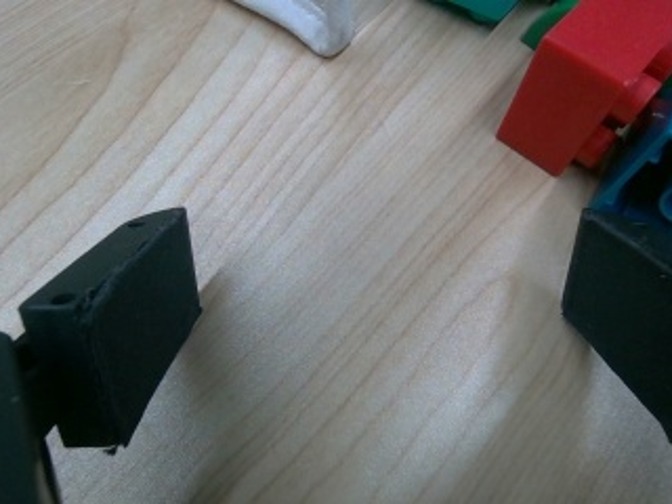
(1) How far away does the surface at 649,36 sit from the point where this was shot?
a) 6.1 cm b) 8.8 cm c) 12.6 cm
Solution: b
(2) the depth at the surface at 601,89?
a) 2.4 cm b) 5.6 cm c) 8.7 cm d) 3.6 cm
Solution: c
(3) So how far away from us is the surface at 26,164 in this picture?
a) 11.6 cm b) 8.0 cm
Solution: a
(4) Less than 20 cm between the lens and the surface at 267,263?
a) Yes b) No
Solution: a
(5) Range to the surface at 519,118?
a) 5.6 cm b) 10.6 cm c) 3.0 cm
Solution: b
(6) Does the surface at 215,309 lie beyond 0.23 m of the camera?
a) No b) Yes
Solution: a
